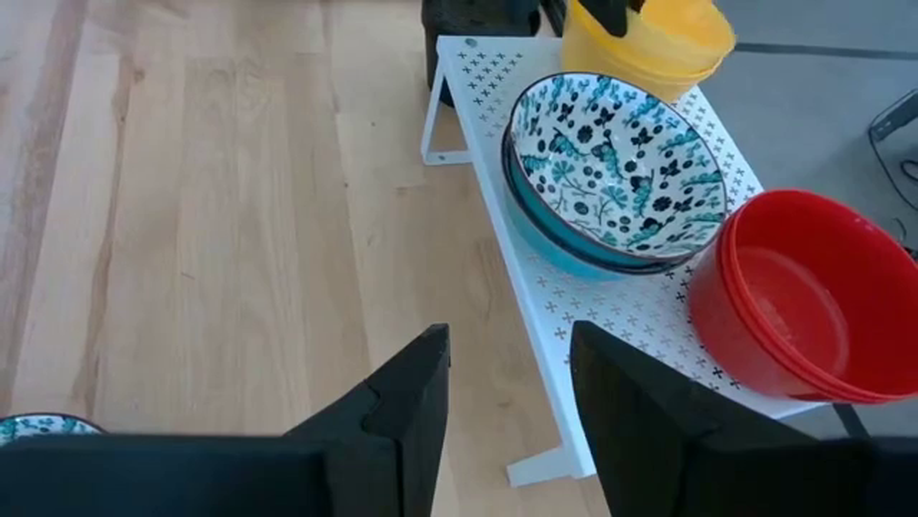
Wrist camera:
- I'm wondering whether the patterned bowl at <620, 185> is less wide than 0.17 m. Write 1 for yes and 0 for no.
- 1
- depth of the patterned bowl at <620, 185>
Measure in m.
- Depth: 0.287 m.
